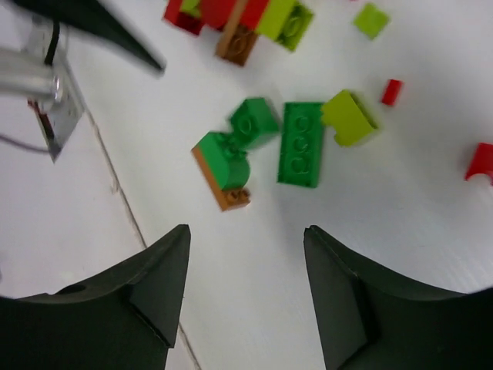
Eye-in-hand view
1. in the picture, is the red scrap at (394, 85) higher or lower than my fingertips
higher
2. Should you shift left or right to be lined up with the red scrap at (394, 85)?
right
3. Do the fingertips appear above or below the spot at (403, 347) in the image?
above
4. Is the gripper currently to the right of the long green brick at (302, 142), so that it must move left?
no
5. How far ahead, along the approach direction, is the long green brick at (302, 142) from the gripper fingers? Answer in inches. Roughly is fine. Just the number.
4
